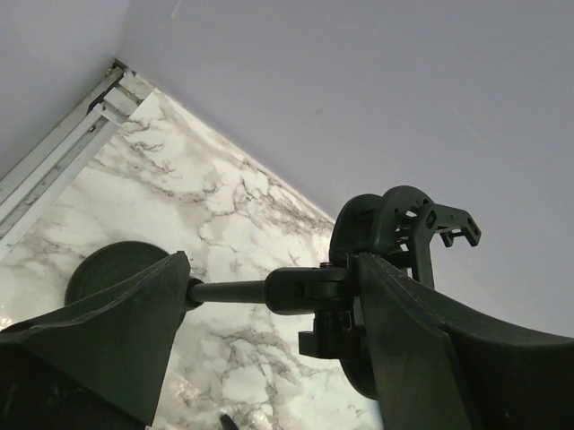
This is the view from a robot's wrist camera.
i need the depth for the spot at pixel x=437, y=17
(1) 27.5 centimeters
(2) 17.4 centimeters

(1)

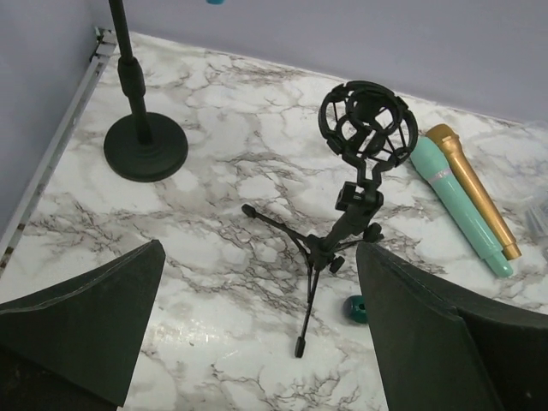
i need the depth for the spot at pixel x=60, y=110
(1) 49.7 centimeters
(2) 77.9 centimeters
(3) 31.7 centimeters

(1)

